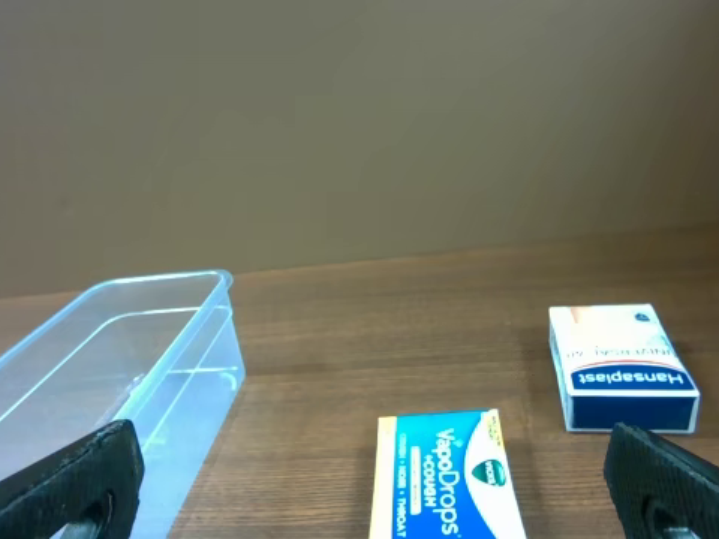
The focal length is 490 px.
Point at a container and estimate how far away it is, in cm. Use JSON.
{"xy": [132, 358], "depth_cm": 44.1}
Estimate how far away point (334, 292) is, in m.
0.568
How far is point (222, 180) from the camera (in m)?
0.597
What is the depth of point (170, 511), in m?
0.307
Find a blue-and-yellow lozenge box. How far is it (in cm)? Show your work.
Position in the image: (442, 472)
Opposite edges: (376, 473), (510, 473)
Size in pixels = 510 - 376 = 134 px
Actual size ~ 7.6 cm
Distance = focal length * actual size / size in pixels = 490 * 7.6 / 134 = 27.8 cm
